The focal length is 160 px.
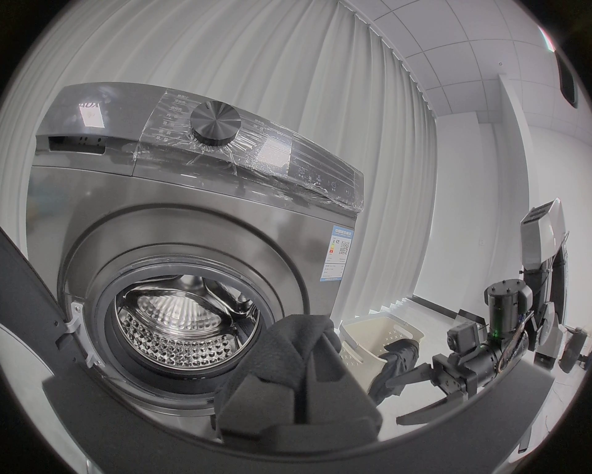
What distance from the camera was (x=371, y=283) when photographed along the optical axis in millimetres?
1196

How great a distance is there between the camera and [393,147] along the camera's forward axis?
102.3 centimetres

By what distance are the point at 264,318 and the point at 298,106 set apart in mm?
845

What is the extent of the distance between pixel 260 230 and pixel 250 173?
0.077 meters

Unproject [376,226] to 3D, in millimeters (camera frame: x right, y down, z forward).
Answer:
(569, -70, 1066)

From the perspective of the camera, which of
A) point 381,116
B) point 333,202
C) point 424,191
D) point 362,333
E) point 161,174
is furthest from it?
point 424,191

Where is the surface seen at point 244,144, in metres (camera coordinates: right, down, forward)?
(-0.066, -0.116, 0.180)

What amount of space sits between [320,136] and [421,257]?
2024mm

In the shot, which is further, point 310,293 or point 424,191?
point 424,191

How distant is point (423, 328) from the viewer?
116.9 centimetres

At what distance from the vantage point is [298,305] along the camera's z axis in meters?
0.294

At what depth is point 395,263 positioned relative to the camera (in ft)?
4.428

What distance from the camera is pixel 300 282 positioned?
0.279 m

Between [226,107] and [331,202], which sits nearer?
[226,107]

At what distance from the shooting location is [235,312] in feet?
1.777

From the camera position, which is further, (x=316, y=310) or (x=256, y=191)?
(x=316, y=310)

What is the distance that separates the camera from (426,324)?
1.234m

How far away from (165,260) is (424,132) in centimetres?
233.7

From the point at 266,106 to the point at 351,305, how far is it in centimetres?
132.2

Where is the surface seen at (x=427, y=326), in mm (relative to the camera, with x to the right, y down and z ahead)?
(1341, 917, 1207)

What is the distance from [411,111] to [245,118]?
1.908m

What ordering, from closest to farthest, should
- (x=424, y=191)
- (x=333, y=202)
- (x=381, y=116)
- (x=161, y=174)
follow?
1. (x=161, y=174)
2. (x=333, y=202)
3. (x=381, y=116)
4. (x=424, y=191)

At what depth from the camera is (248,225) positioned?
0.210 meters
